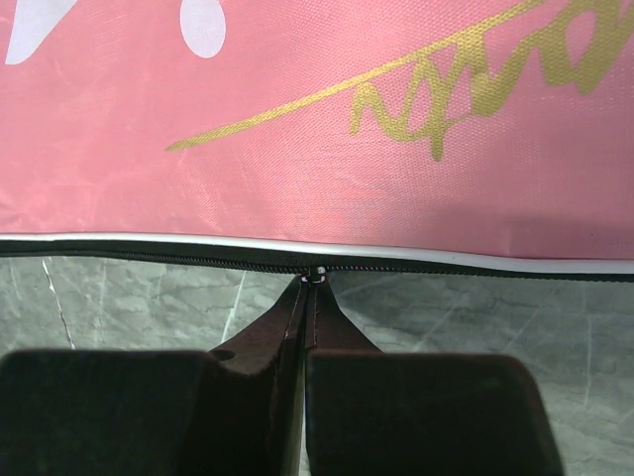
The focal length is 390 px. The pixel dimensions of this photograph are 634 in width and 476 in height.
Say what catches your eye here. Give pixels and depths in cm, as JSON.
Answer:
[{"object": "zip slider", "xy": [317, 275], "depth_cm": 13.5}]

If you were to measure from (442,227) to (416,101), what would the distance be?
0.037 m

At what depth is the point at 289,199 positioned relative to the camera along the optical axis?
131 mm

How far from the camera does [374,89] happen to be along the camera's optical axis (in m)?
0.111

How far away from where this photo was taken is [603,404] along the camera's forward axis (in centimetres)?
12.4

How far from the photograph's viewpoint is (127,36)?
0.144 m

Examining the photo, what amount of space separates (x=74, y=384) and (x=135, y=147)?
14.3 cm

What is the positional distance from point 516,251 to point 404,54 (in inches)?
2.46

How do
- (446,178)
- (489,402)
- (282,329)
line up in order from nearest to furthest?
(489,402) < (282,329) < (446,178)

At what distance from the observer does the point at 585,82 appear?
0.093 m

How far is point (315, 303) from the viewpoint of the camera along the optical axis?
0.364 feet

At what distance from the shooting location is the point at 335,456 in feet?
0.093

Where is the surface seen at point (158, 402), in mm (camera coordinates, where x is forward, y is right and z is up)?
(31, -13, -13)

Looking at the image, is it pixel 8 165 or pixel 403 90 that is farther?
pixel 8 165

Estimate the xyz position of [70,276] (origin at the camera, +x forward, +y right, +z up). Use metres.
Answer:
(0.221, -0.146, -0.023)

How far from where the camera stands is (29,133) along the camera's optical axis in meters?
0.178

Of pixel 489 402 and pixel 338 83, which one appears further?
pixel 338 83

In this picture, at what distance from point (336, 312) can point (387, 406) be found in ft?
0.239
